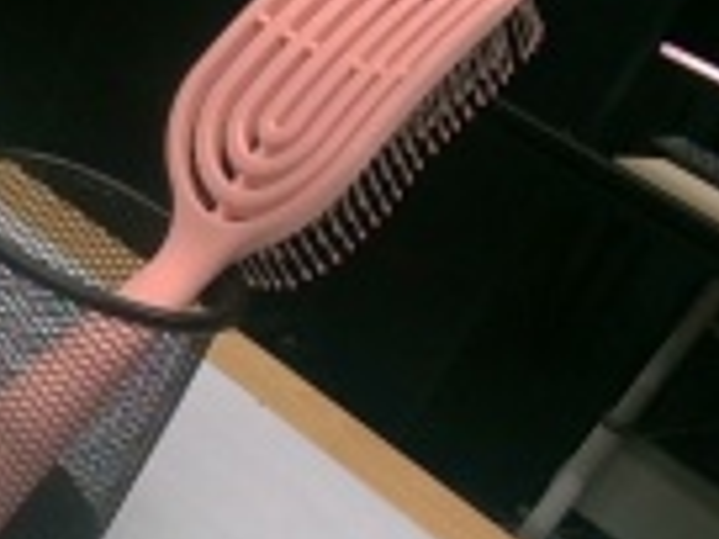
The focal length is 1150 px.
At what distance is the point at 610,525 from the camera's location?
1.787m

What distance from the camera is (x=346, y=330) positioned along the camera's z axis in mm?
2125

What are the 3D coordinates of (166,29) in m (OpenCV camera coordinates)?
(-0.259, -0.319, 1.541)

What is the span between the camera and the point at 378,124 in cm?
30.7

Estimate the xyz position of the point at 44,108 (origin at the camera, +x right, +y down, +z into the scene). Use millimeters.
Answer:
(-410, -212, 1476)

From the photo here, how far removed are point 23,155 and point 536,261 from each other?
153.7cm

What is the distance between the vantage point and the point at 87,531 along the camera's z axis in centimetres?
30.5

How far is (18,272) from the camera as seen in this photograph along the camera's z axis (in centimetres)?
25.8

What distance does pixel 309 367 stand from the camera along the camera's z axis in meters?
2.200

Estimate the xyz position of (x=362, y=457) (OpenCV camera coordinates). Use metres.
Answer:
(0.000, 0.089, 0.550)

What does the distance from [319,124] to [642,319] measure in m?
1.500

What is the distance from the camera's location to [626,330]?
5.817 ft

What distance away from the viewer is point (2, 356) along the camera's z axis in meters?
0.269

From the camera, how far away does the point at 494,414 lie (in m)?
1.884

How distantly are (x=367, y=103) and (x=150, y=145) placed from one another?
1.357 m

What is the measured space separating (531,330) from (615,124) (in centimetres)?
34.5

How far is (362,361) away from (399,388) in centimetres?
14.8
